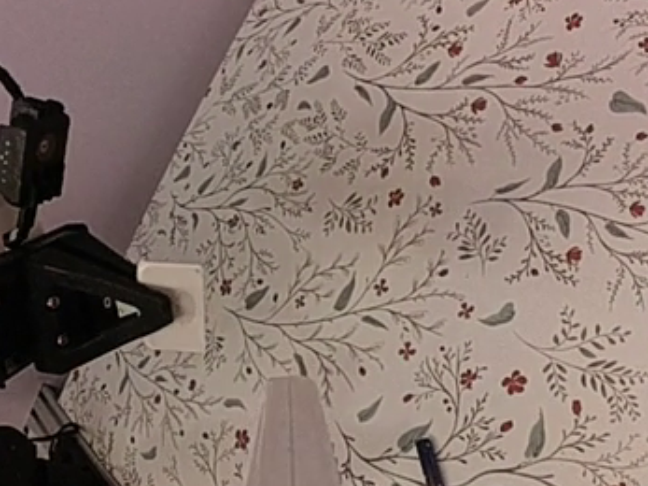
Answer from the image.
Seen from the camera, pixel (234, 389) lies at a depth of 22.6 inches.
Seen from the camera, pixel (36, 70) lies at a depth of 28.6 inches.
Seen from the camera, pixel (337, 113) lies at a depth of 24.9 inches.
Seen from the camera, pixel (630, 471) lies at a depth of 13.0 inches.
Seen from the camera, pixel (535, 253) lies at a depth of 17.0 inches.
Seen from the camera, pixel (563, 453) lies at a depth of 14.3 inches.
